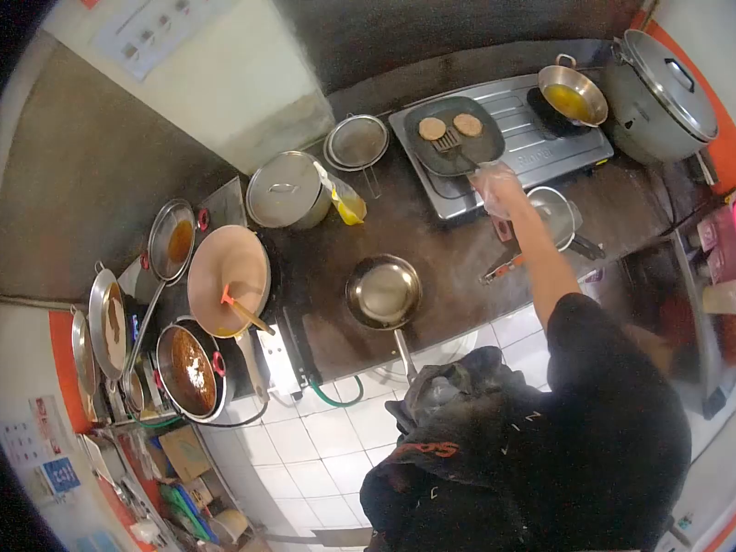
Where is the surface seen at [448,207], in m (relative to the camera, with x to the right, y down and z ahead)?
(0.205, -0.177, 0.690)

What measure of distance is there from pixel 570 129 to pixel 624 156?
0.267m

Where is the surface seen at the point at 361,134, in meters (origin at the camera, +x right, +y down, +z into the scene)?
(-0.031, -0.447, 0.825)

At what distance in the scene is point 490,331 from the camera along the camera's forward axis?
4.418ft

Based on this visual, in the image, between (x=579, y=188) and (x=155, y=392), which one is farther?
(x=155, y=392)

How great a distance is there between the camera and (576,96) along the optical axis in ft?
1.877

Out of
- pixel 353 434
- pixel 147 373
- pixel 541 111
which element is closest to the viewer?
pixel 541 111

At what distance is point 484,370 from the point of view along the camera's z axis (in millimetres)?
557

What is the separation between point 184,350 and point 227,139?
78.0cm

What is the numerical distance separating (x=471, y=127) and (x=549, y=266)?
19.83 inches

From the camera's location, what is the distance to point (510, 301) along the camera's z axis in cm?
75.4

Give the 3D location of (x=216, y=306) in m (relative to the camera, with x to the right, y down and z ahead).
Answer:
(-0.491, 0.099, 0.820)

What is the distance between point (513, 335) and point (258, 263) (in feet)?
4.251

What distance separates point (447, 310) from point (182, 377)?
1.010m

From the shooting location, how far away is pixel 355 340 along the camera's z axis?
814 mm

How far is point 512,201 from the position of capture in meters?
0.411

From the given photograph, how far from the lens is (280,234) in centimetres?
91.6

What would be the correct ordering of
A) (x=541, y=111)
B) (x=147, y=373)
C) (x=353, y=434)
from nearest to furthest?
(x=541, y=111) < (x=147, y=373) < (x=353, y=434)

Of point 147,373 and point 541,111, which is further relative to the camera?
point 147,373

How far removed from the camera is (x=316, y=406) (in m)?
1.489

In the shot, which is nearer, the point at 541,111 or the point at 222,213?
the point at 541,111

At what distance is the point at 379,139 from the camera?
0.814m

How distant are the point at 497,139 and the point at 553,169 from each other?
0.708ft
